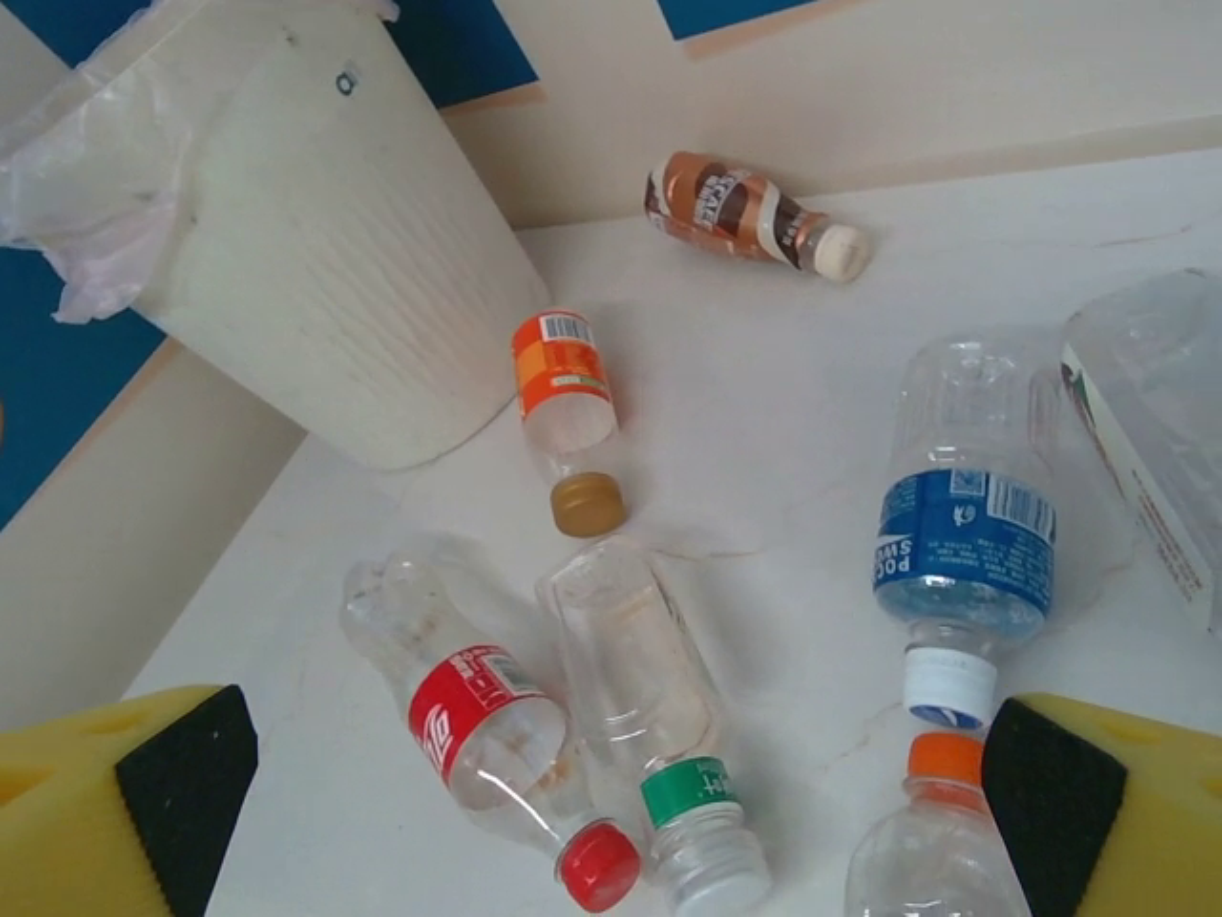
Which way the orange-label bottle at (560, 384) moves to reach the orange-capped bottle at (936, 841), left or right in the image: right.
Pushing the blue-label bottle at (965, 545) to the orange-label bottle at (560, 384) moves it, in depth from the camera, farther
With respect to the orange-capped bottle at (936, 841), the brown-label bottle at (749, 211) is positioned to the left in the frame.
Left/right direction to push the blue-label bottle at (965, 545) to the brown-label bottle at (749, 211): left.
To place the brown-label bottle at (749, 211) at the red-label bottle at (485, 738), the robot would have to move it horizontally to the left in the image.
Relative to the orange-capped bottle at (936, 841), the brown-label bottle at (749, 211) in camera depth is farther.
